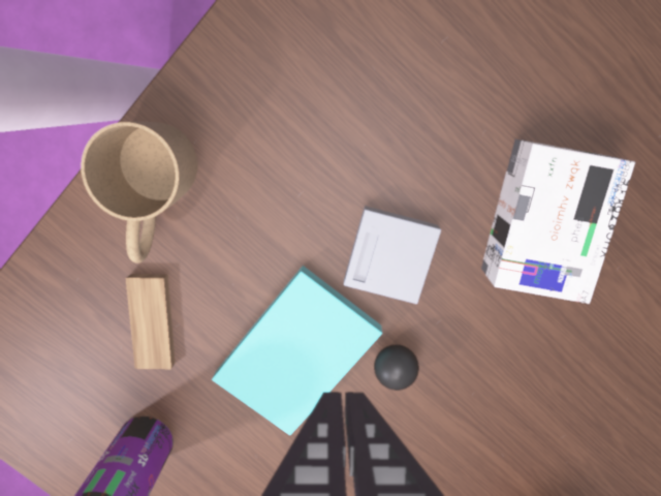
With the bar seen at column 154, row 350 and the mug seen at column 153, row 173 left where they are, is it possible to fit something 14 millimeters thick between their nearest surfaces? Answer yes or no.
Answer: yes
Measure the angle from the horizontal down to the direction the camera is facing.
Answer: approx. 74°
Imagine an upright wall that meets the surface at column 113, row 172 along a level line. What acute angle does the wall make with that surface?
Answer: approx. 4°
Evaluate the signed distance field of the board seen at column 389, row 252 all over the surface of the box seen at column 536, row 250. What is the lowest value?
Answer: approx. 45 millimeters
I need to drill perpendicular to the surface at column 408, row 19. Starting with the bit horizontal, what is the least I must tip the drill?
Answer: approx. 90°
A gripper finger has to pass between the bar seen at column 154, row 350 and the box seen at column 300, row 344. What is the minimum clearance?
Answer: approx. 39 millimeters
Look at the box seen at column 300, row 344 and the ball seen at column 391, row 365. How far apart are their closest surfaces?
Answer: approx. 10 millimeters
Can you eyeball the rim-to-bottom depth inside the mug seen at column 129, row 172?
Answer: approx. 60 millimeters
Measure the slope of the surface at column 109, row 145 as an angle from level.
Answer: approx. 87°
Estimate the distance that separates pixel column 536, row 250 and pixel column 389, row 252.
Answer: approx. 115 millimeters
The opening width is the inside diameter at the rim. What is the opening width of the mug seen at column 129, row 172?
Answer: approx. 68 millimeters
